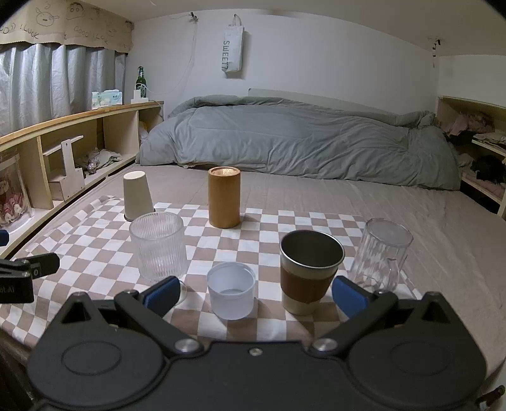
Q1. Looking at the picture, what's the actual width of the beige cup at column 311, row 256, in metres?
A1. about 0.069 metres

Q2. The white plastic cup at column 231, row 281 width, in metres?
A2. about 0.057 metres

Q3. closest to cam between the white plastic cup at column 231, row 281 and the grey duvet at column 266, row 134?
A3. the white plastic cup

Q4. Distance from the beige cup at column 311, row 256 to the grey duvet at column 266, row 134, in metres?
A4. about 0.923 metres

